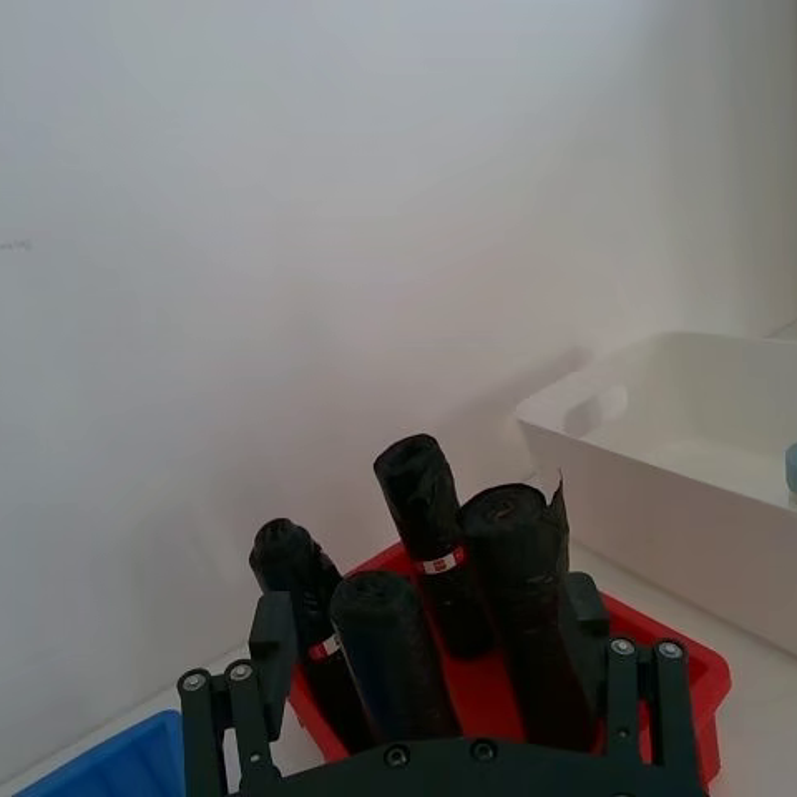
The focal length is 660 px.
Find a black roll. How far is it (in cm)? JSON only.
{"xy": [414, 472], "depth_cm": 39.4}
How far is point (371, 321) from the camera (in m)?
0.55
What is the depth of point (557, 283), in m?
0.63
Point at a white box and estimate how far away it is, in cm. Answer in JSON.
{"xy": [668, 435], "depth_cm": 61.9}
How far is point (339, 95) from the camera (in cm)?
50.3
